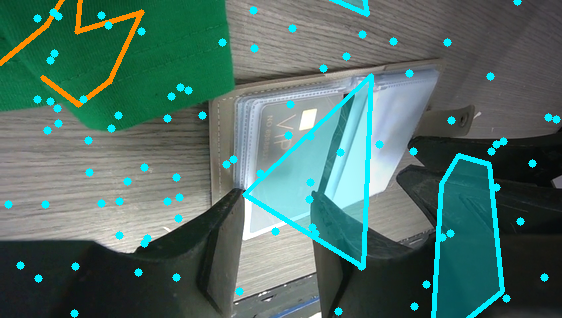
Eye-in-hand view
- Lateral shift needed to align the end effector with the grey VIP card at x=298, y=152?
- Right: 1.2 cm.
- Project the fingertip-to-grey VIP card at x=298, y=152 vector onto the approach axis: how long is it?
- Approximately 1.7 cm.
